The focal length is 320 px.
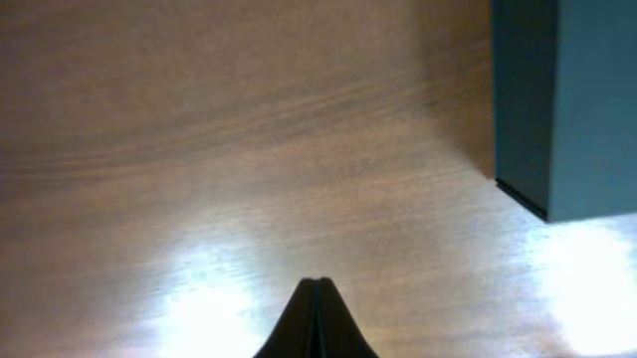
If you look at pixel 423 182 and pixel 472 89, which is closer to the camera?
pixel 472 89

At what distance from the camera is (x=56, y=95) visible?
0.292 m

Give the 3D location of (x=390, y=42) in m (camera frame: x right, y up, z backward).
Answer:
(0.057, 0.109, -0.255)

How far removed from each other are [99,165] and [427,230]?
1.059 ft

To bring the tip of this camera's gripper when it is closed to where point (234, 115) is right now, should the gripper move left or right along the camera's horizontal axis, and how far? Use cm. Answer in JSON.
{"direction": "left", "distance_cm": 7.4}

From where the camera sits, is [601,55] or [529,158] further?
[529,158]

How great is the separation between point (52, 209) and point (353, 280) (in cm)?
32.2

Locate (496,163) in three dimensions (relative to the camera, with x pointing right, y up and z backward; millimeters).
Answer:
(153, 14, -278)

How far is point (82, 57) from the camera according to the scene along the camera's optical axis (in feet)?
0.913

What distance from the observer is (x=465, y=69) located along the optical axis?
25.7 centimetres

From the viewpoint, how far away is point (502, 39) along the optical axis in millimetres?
238

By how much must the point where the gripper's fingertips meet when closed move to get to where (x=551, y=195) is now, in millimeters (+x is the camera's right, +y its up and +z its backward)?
(146, 24, -104)

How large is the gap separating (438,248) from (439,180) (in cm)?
7.0

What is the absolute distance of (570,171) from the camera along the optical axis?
193mm

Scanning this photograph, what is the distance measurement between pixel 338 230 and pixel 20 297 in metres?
0.388

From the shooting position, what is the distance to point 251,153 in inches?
11.61

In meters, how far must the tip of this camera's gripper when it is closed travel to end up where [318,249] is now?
0.230

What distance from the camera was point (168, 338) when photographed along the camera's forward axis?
0.380 meters

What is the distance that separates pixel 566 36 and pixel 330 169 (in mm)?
186

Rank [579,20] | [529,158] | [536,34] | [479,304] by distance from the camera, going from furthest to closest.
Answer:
1. [479,304]
2. [529,158]
3. [536,34]
4. [579,20]

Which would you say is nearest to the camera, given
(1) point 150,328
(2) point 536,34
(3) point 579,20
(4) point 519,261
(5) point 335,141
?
(3) point 579,20

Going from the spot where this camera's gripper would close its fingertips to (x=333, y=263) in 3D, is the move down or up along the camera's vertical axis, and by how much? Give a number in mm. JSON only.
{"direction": "down", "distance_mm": 50}

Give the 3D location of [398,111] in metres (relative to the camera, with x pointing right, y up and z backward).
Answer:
(0.067, 0.057, -0.272)

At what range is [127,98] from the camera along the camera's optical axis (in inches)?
11.32

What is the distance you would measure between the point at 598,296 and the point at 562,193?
0.204 metres

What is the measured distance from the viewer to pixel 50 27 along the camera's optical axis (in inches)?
10.72

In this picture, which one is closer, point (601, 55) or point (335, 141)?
point (601, 55)
